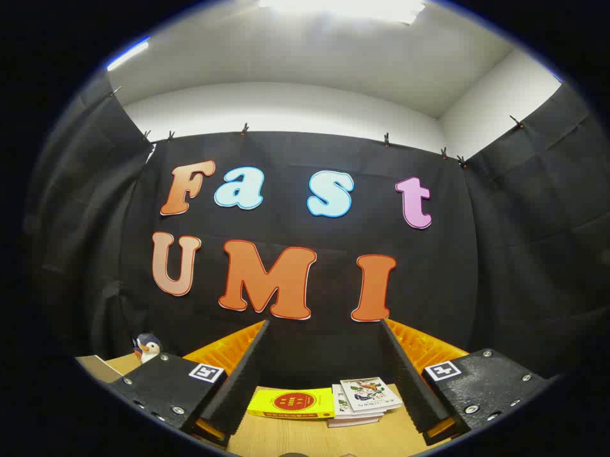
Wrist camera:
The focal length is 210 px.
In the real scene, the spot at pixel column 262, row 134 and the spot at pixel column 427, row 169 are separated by 42.3 inches, point to point.
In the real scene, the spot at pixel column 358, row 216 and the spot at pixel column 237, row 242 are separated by 22.4 inches, point to point.
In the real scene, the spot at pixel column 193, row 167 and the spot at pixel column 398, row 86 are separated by 99.2 inches, point to point.
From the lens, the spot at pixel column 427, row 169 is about 43.5 inches away.
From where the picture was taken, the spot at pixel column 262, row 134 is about 46.4 inches away.
